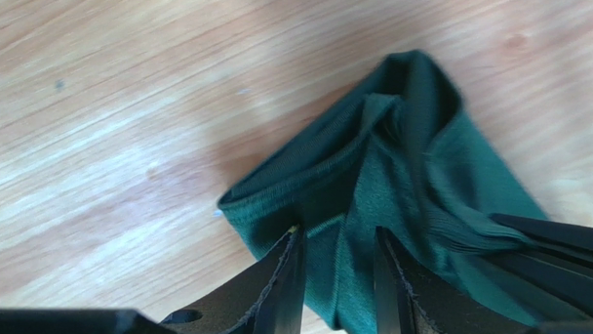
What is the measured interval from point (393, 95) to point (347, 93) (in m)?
0.017

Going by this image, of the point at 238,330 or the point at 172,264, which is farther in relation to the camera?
the point at 172,264

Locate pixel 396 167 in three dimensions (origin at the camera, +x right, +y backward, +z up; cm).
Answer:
(3.5, -14.5, 0.0)

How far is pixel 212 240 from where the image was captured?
0.524ft

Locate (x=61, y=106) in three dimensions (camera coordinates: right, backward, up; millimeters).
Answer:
(-75, -145, 19)

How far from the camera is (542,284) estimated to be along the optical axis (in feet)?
0.306

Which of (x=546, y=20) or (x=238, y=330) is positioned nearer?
(x=238, y=330)

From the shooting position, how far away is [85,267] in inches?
6.12

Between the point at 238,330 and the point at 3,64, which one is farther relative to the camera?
the point at 3,64

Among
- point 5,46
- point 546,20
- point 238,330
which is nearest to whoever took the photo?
point 238,330

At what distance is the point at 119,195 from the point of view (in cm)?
15.2

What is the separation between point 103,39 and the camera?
14.3 centimetres

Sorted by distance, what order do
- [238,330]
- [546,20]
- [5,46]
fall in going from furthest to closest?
[546,20] → [5,46] → [238,330]

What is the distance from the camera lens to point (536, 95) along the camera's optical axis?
16.6cm

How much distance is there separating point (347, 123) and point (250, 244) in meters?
0.058

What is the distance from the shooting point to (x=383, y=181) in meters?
0.147

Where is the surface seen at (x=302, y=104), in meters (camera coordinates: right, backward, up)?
(0.003, -0.155, 0.022)

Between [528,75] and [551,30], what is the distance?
0.020 meters

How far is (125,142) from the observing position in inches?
5.88

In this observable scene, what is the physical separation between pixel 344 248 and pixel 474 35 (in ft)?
0.314

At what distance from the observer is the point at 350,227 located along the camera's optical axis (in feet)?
0.498

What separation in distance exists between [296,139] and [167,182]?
0.048 m

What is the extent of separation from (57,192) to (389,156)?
113mm
